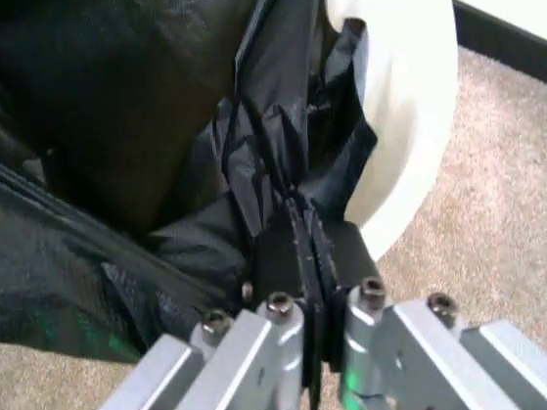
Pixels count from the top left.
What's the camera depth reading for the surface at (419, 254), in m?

0.424 m.

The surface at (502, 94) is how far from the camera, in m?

0.546 m.

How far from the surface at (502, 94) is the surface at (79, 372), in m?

0.683 m.

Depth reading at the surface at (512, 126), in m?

0.531 m.

